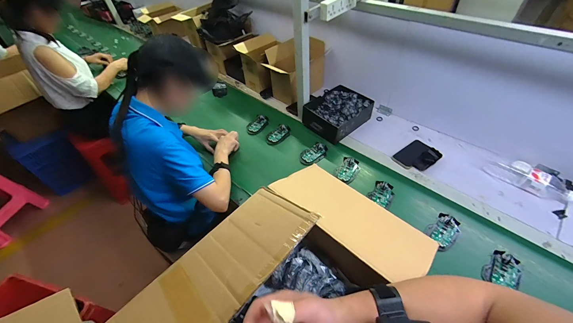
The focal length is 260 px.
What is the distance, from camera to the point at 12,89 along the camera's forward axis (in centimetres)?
145.3

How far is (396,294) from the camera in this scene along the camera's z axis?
354mm

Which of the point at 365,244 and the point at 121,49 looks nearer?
the point at 365,244

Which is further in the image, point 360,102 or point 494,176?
point 360,102

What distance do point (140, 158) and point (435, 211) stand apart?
0.87m

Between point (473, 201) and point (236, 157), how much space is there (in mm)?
805

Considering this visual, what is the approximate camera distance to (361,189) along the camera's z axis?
0.85 meters

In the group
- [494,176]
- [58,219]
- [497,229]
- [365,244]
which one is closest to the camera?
[365,244]

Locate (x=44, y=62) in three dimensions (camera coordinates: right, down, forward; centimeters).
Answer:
(-112.9, -45.9, 118.9)

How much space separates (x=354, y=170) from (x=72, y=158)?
1.97m

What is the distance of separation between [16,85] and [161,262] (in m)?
1.31

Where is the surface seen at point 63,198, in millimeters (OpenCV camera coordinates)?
(-1584, 261, 1816)

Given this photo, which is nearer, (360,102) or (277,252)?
(277,252)

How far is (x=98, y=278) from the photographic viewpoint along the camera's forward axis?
1.80 m

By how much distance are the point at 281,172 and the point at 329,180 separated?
32.4cm

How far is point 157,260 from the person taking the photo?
1.41m

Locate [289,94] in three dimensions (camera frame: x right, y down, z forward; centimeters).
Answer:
(1.3, -29.9, 114.1)

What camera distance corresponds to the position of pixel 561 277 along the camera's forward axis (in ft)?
2.01

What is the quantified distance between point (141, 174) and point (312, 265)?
567 millimetres

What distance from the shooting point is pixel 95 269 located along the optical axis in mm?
1824

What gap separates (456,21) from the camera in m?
0.75

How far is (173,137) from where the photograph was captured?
2.426 ft

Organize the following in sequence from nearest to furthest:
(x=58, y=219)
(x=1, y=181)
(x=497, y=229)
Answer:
(x=497, y=229)
(x=1, y=181)
(x=58, y=219)
